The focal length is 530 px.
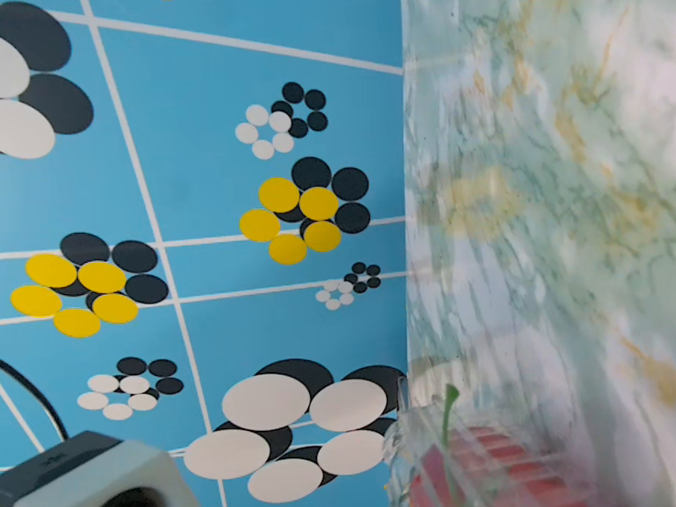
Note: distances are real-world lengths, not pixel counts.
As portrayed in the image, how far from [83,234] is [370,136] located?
0.687ft

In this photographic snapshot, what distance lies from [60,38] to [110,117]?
4.5cm

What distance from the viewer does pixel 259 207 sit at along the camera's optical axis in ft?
1.440

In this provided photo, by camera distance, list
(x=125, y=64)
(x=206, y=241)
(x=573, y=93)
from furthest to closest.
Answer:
1. (x=206, y=241)
2. (x=125, y=64)
3. (x=573, y=93)

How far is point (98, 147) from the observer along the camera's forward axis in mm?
407

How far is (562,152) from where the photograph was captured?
11.2 cm

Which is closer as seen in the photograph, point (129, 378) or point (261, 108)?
point (261, 108)

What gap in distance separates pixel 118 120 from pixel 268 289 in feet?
0.511

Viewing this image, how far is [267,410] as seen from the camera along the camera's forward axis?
0.567 metres

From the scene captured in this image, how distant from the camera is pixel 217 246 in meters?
0.455

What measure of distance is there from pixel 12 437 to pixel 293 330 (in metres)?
0.248

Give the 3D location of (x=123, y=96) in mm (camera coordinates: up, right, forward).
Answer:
(89, -123, 390)

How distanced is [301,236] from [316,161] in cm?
6.4

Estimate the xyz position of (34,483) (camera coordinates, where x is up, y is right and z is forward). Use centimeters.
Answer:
(-5.8, -7.6, 16.9)

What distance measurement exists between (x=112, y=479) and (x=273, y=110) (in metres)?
0.275

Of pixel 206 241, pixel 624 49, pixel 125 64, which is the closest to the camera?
pixel 624 49

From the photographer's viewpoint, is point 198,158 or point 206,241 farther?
point 206,241

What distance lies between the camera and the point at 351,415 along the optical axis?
1.917ft

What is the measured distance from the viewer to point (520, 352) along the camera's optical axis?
0.151 metres

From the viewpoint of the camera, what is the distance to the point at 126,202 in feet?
1.415

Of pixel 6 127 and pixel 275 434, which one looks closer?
pixel 6 127

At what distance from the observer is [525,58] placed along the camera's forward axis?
0.429 ft

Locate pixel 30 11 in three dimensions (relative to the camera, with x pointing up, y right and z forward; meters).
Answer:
(0.122, -0.157, 0.364)
